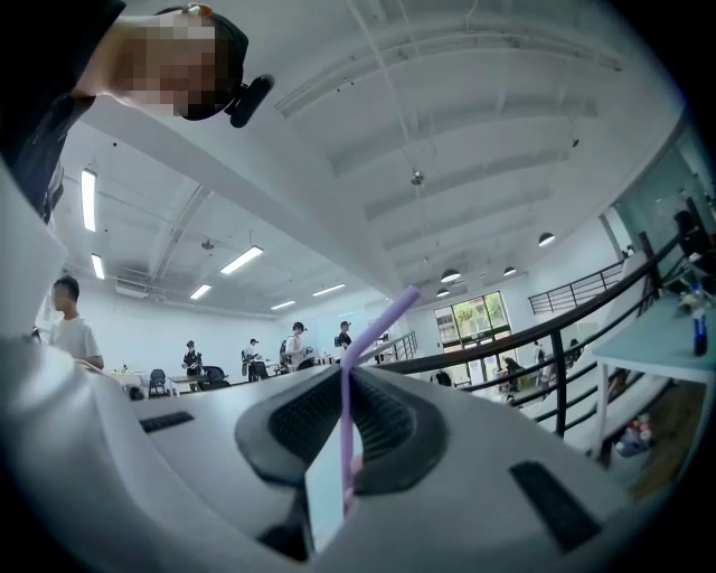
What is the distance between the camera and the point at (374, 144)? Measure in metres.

2.08 meters.

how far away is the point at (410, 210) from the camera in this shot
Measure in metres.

3.72 meters.

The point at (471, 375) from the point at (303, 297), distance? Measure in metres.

8.15 meters.

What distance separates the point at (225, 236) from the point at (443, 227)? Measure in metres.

5.60 meters.

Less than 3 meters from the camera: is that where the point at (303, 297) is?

No.

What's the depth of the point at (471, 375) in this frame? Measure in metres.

6.14 meters.

